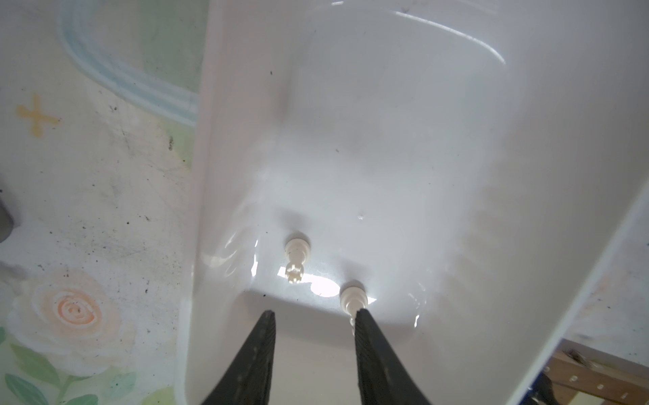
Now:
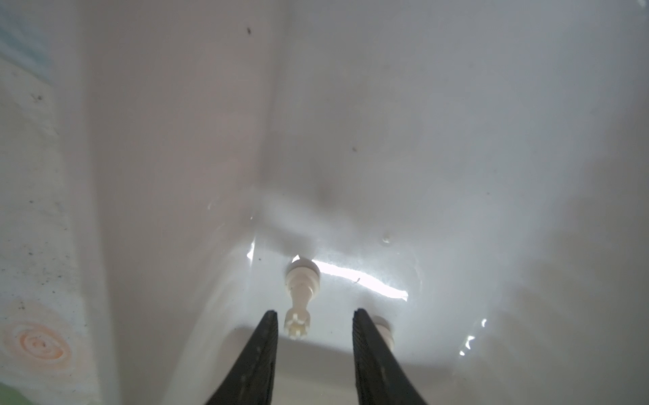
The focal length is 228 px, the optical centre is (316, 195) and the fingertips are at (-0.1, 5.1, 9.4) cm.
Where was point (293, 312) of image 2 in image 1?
[291, 265]
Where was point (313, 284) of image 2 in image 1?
[306, 250]
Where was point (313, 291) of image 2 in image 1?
[306, 254]
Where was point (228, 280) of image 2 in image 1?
[242, 247]
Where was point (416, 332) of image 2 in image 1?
[385, 294]
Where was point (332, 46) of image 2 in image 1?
[322, 81]
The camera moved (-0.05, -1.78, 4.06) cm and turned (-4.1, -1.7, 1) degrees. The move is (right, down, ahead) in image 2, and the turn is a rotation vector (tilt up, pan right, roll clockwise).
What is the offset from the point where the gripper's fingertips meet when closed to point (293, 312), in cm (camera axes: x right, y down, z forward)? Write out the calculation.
In image 1: (291, 265)
Lens distortion: small
Without the rotation = (291, 265) rotated by (4.1, 1.7, -1) degrees = (299, 248)
Shift in y = 248 - 312 = -64 px
Pixels from centre = 248 - 195 = 53 px
Depth = (focal length × move down - pixels from centre × move ahead) / shift = (228 × (-1.78) - 53 × 4.06) / (-64) = (-405.84 - 215.18) / (-64) = -621.02 / (-64) = 9.7 cm
Right of the camera ≈ -1.0 cm
Down from the camera ≈ 4.7 cm
Offset = (right, down, depth) - fingertips = (-1.0, 4.7, 9.7) - (-0.1, 5.1, 9.4) = (-0.9, -0.4, 0.3) cm
Would the fingertips close on that exact spot? yes
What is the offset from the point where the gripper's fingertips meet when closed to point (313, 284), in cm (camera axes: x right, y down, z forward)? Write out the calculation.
In image 1: (306, 250)
Lens distortion: small
Without the rotation = (306, 250) rotated by (4.1, 1.7, -1) degrees = (314, 233)
Shift in y = 233 - 284 = -51 px
Pixels from centre = 233 - 195 = 38 px
Depth = (focal length × move down - pixels from centre × move ahead) / shift = (228 × (-1.78) - 38 × 4.06) / (-51) = (-405.84 - 154.28) / (-51) = -560.12 / (-51) = 11.0 cm
Right of the camera ≈ -0.2 cm
Down from the camera ≈ 4.0 cm
Offset = (right, down, depth) - fingertips = (-0.2, 4.0, 11.0) - (-0.1, 5.1, 9.4) = (-0.1, -1.1, 1.6) cm
Would the fingertips close on that exact spot? no
